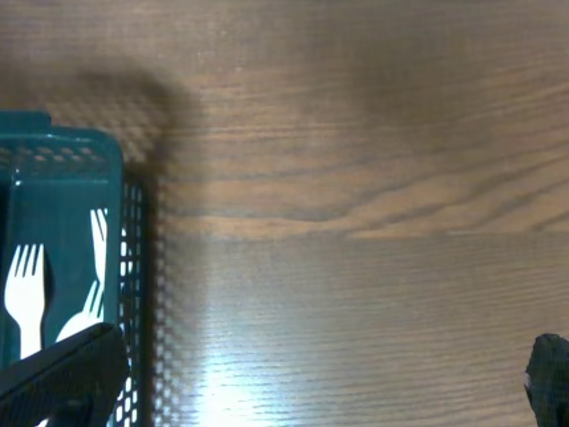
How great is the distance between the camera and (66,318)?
0.323 m

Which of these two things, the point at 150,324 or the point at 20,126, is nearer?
the point at 20,126

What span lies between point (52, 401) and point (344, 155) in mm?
276

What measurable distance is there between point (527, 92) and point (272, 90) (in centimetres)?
20.5

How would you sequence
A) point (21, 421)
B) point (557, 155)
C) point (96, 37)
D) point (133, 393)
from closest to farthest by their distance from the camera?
point (21, 421) < point (133, 393) < point (557, 155) < point (96, 37)

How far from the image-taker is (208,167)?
33.3cm

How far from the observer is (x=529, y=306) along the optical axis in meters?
0.314

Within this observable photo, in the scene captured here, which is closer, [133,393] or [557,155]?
[133,393]

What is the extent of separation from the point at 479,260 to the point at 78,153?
0.288 m

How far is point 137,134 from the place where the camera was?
337mm

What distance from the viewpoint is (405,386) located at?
0.313 metres

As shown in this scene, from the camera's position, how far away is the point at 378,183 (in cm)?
32.6

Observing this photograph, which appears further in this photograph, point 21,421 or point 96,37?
point 96,37

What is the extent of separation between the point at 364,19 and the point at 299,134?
10.9 centimetres

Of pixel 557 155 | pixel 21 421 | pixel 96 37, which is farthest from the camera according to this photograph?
pixel 96 37

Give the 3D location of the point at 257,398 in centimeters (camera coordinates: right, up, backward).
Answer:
(-1.8, -13.4, -31.6)

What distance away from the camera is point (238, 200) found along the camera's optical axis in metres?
0.330

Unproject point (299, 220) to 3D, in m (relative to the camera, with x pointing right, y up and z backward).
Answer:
(0.012, -0.005, -0.326)

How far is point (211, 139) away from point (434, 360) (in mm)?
236

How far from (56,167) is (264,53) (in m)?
0.172

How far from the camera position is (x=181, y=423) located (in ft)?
1.041

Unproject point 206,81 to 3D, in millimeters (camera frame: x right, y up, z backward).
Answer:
(-60, 103, -339)

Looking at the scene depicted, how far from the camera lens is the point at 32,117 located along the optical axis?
0.248 metres
